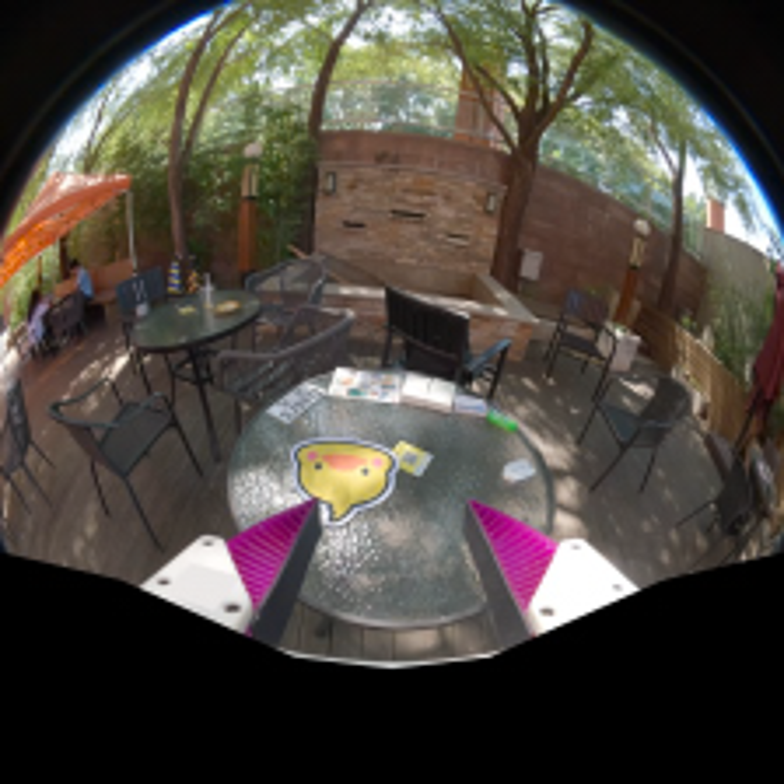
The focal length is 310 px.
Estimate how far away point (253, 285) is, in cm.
207.0
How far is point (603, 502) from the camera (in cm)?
149.1
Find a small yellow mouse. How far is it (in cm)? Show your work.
Location: (344, 470)
Endpoints: (299, 481), (393, 481)
Span in pixels = 393 - 299 = 94 px
True span ~ 20.6 cm
Distance = focal length * true span / span in pixels = 310 * 20.6 / 94 = 67.9 cm
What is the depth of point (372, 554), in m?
0.500
